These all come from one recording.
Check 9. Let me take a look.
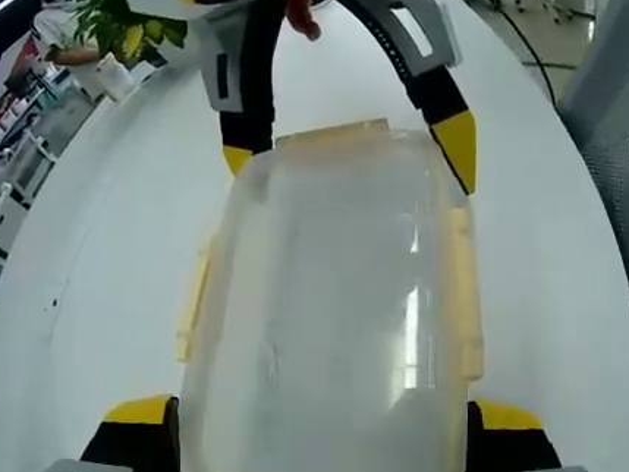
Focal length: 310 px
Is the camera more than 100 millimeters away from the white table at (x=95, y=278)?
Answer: Yep
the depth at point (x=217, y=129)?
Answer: 350 millimeters
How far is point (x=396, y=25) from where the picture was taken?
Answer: 104 millimeters
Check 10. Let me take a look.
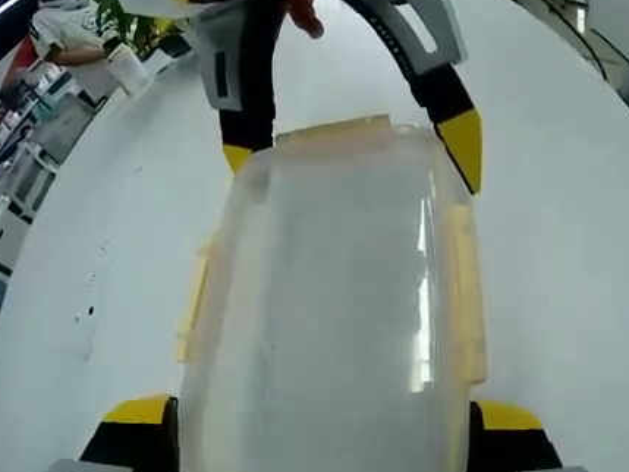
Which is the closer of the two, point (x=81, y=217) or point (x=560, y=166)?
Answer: Point (x=560, y=166)
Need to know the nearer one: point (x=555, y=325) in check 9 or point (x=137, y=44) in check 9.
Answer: Point (x=555, y=325) in check 9
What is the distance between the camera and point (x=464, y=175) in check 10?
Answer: 134 millimeters
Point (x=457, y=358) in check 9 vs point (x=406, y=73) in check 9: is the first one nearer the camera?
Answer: Yep
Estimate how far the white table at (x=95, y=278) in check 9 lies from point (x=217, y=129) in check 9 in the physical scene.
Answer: 228 millimeters
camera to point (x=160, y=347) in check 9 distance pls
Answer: 209 millimeters
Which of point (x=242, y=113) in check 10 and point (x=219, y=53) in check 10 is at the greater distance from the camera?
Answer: Point (x=242, y=113) in check 10
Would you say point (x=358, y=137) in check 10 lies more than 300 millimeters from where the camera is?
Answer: Nope
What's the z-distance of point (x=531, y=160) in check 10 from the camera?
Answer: 181 millimeters
